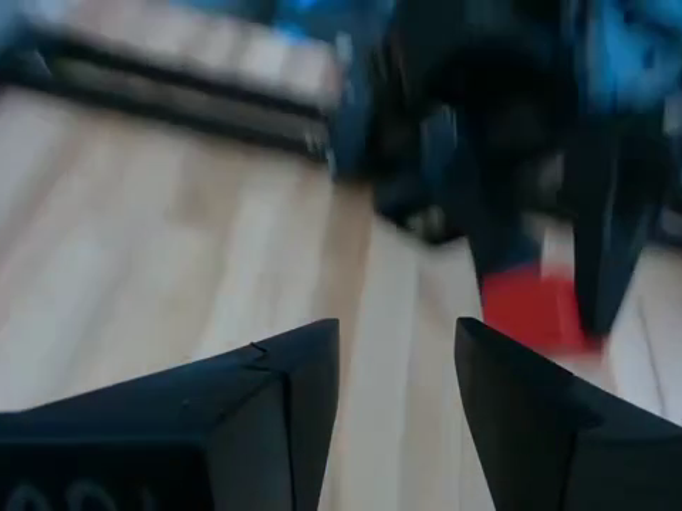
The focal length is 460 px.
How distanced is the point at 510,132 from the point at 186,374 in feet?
0.59

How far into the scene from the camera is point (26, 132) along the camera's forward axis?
40.6 centimetres

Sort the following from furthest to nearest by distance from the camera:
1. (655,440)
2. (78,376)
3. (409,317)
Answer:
(409,317) → (78,376) → (655,440)

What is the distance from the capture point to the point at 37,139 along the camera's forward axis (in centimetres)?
40.3

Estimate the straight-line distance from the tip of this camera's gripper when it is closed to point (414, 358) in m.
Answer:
0.25

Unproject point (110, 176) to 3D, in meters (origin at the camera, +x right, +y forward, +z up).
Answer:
(-0.195, 0.394, 0.067)

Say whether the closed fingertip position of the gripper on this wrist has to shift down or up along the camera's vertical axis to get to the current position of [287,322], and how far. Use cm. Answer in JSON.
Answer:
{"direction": "down", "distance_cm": 3.1}

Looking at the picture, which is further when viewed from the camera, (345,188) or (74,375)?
(345,188)

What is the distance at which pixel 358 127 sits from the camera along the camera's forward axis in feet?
1.40

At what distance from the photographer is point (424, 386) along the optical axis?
33.6 centimetres

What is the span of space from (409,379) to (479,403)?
25.8 centimetres

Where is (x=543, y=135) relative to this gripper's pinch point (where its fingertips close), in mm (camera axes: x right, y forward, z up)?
(71, 81, 70)

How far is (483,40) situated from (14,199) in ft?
1.21

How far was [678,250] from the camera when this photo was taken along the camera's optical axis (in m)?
0.46

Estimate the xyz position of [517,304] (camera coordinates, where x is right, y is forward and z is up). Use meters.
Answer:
(0.063, 0.163, -0.018)

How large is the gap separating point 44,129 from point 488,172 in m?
0.39

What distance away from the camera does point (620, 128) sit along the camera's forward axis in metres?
0.16

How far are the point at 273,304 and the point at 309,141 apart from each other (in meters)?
0.17

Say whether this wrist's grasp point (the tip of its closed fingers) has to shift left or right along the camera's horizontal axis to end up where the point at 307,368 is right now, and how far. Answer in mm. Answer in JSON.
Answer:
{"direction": "left", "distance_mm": 19}

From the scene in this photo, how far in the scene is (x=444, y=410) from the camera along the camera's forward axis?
32.8 centimetres

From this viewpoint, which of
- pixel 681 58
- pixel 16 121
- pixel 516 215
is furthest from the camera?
pixel 16 121

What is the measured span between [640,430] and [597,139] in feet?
0.44

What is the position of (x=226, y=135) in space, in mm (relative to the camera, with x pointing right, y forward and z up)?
(-108, 442, 114)

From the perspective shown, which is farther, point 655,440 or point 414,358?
point 414,358

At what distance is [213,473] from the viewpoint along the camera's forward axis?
3.8 centimetres

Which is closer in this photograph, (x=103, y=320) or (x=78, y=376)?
(x=78, y=376)

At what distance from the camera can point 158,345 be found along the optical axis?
32.3 centimetres
